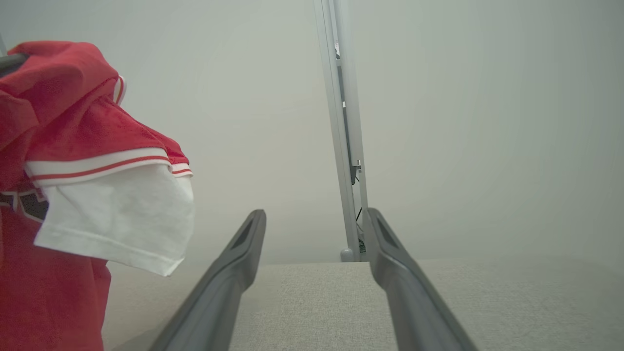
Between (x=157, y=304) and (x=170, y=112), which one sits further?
(x=170, y=112)

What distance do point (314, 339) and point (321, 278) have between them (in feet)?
0.42

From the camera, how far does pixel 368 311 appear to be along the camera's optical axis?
0.31 m

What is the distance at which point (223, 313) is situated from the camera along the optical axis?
0.07m

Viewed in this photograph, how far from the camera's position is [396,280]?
0.07 meters

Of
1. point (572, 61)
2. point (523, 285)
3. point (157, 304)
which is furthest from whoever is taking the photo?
point (572, 61)

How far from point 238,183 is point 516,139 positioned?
0.72 m

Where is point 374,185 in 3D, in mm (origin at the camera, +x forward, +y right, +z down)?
(655, 171, -24)

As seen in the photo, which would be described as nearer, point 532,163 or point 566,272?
point 566,272

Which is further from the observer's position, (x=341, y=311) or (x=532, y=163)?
(x=532, y=163)

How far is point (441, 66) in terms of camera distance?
538 millimetres

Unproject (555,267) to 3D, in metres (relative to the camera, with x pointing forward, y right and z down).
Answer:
(0.338, 0.360, 0.108)

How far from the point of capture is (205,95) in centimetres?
65.4

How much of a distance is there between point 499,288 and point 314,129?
499 mm

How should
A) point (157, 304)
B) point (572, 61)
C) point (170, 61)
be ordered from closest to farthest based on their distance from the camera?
point (157, 304) → point (572, 61) → point (170, 61)

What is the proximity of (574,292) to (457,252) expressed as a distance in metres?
0.37

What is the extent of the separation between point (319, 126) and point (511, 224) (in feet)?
1.81

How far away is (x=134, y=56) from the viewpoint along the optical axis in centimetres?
65.5

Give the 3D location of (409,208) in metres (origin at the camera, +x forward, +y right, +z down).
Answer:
(0.651, 0.266, 0.037)

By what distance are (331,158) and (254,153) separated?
0.22 m

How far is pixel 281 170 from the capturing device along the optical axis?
679mm

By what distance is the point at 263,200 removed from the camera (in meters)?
0.71

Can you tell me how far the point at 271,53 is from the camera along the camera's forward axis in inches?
23.48
